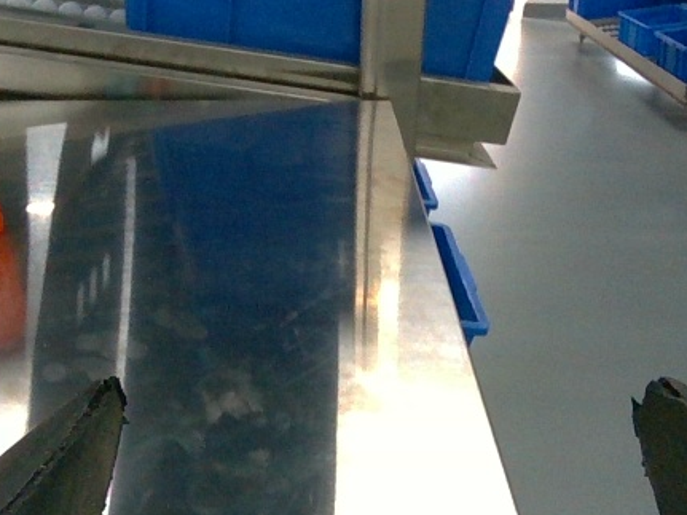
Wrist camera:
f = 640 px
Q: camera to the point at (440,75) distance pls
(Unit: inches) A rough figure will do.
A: 31
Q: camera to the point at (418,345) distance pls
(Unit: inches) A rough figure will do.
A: 14
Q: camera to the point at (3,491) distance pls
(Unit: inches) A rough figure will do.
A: 3
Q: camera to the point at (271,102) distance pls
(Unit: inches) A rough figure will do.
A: 28
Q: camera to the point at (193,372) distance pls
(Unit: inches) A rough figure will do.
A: 13
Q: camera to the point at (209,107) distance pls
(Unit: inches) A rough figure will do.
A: 27
